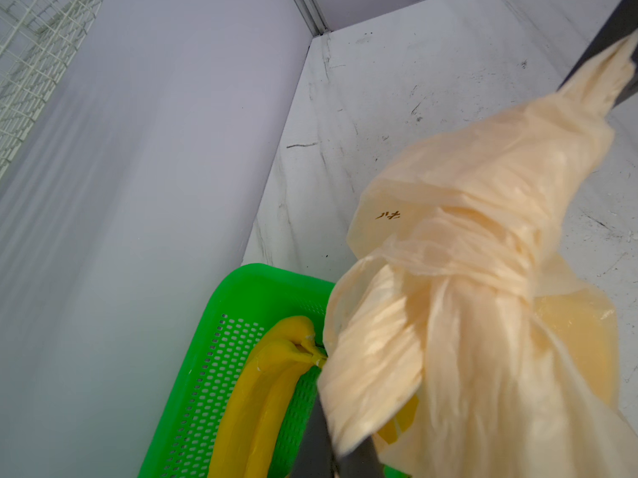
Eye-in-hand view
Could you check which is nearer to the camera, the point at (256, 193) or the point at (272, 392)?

The point at (272, 392)

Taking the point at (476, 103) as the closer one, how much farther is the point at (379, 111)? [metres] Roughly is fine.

0.08 m

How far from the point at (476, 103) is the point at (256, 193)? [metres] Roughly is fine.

0.39 m

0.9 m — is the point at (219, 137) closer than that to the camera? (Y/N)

Y

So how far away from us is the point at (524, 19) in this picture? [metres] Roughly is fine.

0.39 m

